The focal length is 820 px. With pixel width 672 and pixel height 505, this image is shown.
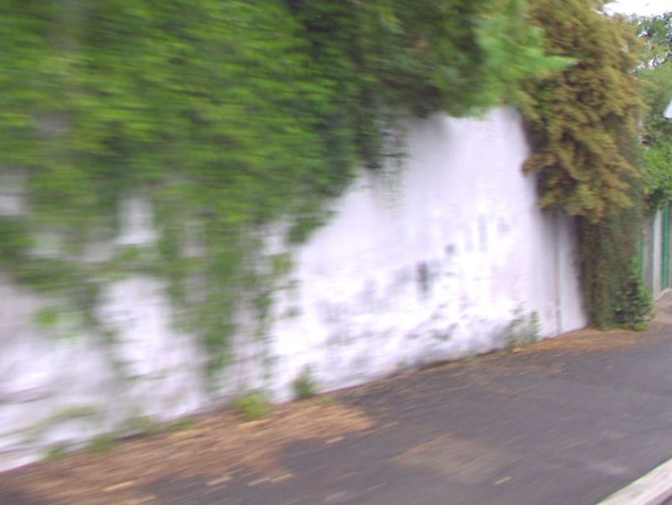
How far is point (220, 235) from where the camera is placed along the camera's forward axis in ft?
17.6

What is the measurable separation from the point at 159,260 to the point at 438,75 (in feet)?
11.9

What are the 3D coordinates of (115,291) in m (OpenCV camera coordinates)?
(-1.29, 0.22, 4.70)

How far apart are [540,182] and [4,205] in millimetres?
7160

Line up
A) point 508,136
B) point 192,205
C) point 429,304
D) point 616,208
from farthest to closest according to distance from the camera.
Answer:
point 616,208 → point 508,136 → point 429,304 → point 192,205

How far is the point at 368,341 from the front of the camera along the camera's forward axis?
22.6 feet

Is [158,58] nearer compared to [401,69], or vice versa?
[158,58]

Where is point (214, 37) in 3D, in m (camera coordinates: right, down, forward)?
(-0.76, -1.30, 5.10)

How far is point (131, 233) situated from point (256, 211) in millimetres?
1066

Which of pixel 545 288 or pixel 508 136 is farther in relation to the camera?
pixel 545 288

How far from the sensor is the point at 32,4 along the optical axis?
4.00 metres

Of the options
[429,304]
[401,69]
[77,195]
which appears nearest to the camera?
[77,195]

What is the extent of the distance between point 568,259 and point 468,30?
487cm

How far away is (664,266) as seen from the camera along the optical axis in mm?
16196

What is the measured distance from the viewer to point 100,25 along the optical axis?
436 centimetres

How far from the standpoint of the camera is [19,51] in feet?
13.2

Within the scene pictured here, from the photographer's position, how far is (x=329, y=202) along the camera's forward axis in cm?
641

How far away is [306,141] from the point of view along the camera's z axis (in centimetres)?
594

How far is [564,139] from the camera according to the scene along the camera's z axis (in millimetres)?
9674

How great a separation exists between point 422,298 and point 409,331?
0.35 metres

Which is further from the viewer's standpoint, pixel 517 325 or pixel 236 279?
pixel 517 325

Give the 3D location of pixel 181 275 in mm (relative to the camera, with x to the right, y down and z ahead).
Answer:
(-961, 144, 5062)

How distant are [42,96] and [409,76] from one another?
12.3 ft
